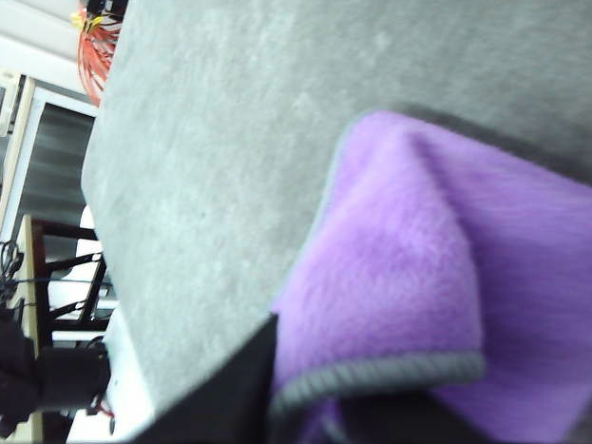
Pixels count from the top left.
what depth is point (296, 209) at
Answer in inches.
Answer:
~9.4 inches.
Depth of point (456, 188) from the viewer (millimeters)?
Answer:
~127 millimeters.
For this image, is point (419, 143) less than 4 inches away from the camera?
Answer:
No.
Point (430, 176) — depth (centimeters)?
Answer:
~12.9 centimeters.
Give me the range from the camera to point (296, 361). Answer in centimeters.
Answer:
~8.4 centimeters.
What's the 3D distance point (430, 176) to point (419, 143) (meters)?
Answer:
~0.024 meters.
